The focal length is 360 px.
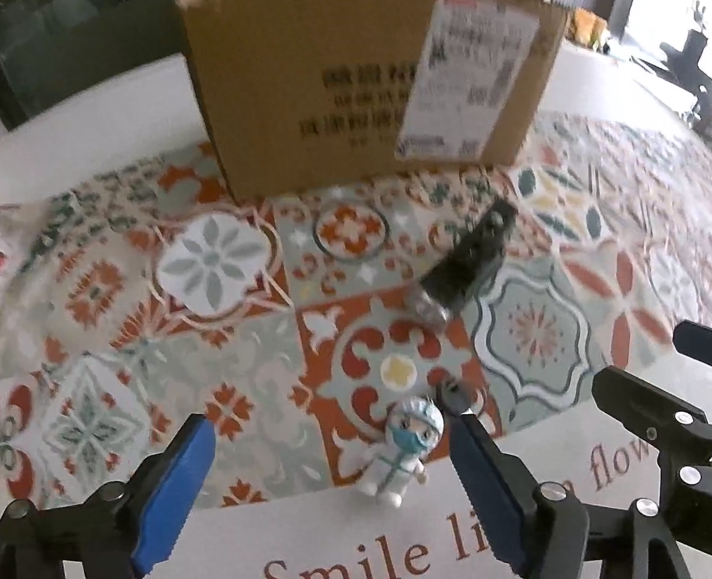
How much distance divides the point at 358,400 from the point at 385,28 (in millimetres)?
200

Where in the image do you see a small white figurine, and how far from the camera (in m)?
[403,453], 0.146 m

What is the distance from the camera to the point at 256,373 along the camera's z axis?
0.607 feet

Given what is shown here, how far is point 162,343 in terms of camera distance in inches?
7.53

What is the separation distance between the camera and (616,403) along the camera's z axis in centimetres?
10.7

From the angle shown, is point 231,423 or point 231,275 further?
point 231,275

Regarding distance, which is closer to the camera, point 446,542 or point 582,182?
point 446,542

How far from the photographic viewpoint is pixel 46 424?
0.16 meters

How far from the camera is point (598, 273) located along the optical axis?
0.23 metres

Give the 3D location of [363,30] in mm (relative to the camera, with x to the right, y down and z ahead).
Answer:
(7, -138, 157)

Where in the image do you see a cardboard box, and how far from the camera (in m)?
(336, 75), 0.180 m

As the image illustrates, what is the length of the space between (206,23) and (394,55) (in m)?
0.10

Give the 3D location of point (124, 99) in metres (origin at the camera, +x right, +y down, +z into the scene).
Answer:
(-0.298, -0.262, 0.362)

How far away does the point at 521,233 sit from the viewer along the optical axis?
245 millimetres

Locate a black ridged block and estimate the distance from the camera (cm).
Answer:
[471, 261], 19.0 cm

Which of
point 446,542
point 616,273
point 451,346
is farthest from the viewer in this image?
point 616,273

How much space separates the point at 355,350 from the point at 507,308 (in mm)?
98

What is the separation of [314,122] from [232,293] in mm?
116

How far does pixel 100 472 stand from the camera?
0.15 meters

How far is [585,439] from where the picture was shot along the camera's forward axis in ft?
0.56
